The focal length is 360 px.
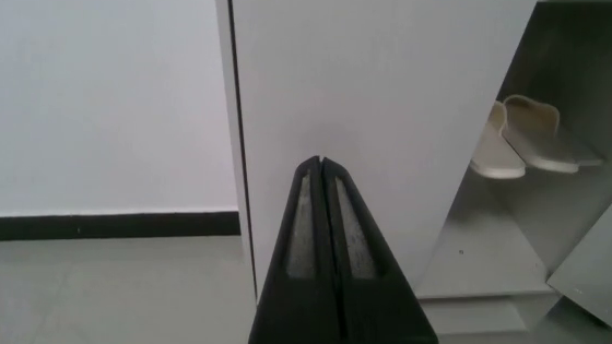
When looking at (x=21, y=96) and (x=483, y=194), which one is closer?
(x=21, y=96)

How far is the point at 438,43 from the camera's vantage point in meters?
0.285

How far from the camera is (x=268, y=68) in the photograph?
28.0cm

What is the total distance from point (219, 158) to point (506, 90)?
19.64 inches

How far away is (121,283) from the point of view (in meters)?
0.657

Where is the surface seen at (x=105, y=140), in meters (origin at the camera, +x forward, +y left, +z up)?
(0.599, 0.342, 0.054)

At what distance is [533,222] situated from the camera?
0.596 meters

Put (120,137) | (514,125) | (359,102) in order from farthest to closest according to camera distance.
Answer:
(120,137) > (514,125) > (359,102)

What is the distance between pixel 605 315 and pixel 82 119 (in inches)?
32.29

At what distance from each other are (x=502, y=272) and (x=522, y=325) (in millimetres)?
142

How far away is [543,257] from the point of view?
0.573 metres

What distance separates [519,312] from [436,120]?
491mm

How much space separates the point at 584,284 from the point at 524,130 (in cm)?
22.7

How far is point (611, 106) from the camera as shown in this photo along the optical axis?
46.3 centimetres

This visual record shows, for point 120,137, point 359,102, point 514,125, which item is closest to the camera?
point 359,102

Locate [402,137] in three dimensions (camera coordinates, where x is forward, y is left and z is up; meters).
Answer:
(0.337, -0.089, 0.032)

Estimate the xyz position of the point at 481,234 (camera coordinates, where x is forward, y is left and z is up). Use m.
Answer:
(0.621, -0.298, -0.107)

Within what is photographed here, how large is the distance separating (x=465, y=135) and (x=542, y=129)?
9.05 inches

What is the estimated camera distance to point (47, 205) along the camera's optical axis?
67.3 centimetres

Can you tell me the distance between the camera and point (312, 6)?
257mm

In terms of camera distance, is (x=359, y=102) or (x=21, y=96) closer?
(x=359, y=102)

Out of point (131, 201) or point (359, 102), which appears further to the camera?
point (131, 201)

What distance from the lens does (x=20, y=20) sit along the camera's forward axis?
18.85 inches
